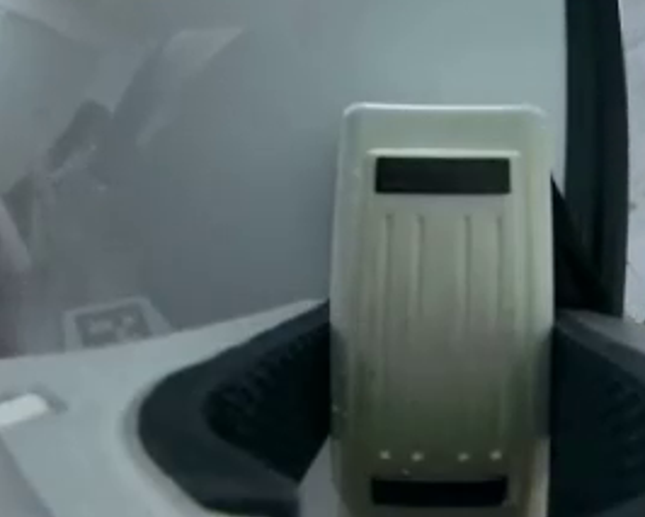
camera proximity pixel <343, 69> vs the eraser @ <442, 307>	The eraser @ <442, 307>
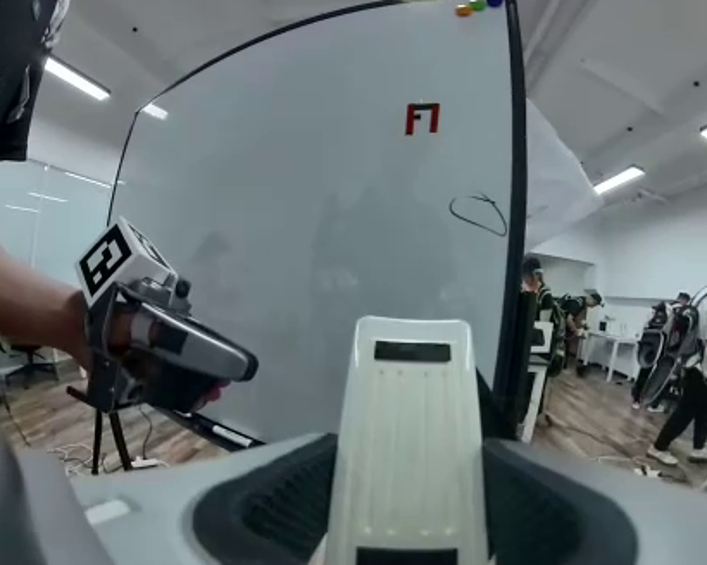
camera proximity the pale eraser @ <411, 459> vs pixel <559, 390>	The pale eraser @ <411, 459>
